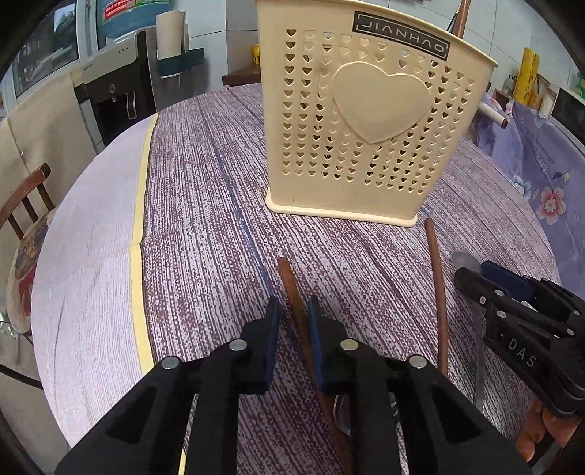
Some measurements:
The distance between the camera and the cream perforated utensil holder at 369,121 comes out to 10.7 cm.
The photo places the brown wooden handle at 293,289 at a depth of 13.5 cm.
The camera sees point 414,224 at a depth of 17.5 cm.
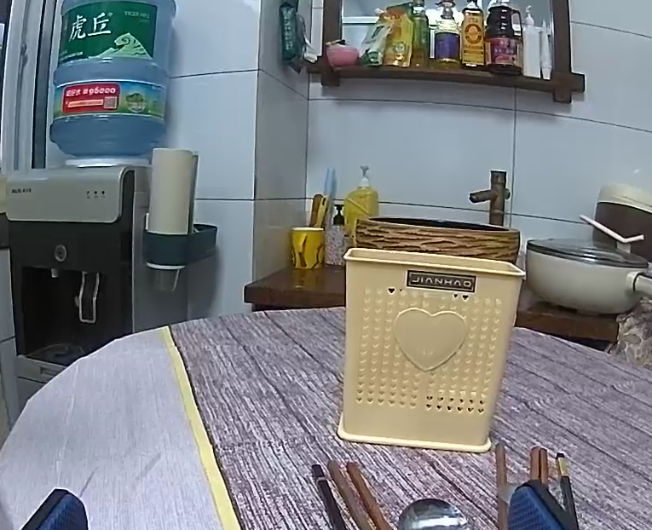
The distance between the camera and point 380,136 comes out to 145.8 cm.
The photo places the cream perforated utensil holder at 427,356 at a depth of 40.0 cm.
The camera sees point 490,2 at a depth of 130.5 cm.
